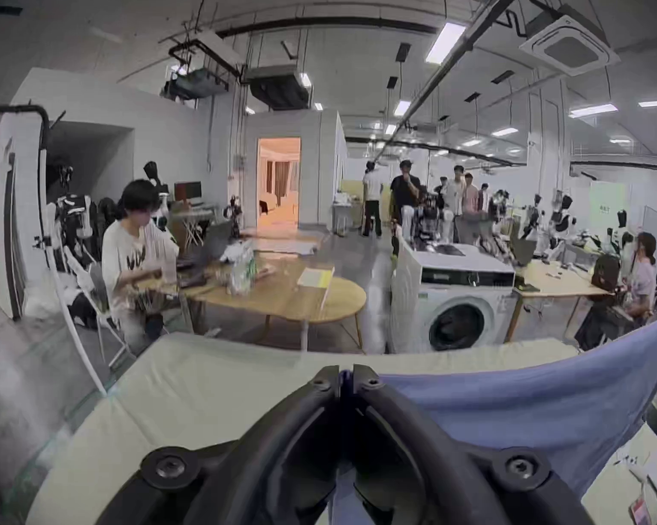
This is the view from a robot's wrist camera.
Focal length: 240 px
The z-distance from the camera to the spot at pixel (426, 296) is 1.163 m.
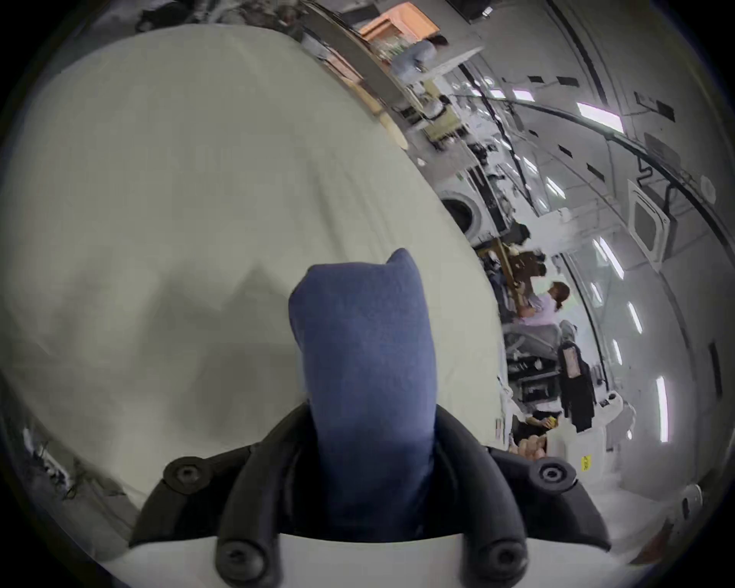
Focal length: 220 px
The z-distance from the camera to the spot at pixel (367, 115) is 0.650 m.
